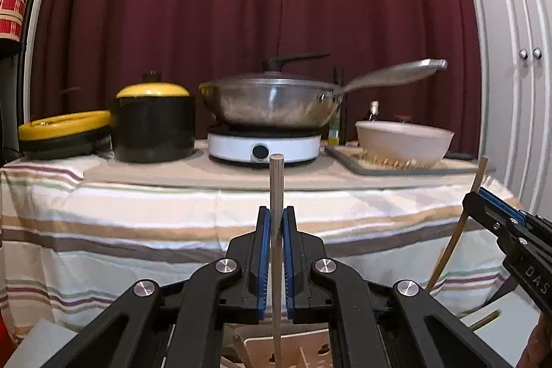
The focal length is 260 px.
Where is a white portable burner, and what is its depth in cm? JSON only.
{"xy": [234, 145], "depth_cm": 47.8}
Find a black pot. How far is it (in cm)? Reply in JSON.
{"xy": [152, 116], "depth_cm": 49.6}
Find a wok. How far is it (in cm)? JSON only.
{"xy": [270, 98], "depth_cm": 44.3}
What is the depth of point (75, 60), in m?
0.714
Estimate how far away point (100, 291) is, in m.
0.368
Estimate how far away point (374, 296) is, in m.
0.071
